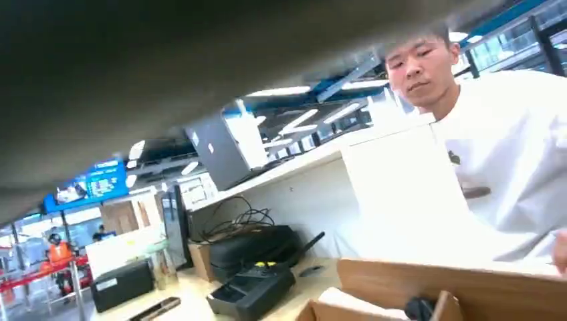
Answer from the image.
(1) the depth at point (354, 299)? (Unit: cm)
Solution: 21
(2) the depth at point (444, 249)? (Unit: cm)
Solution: 39
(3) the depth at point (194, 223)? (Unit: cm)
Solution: 101
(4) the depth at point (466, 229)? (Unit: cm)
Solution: 42
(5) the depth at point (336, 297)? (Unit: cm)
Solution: 21
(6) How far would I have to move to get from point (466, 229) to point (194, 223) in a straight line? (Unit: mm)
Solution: 840
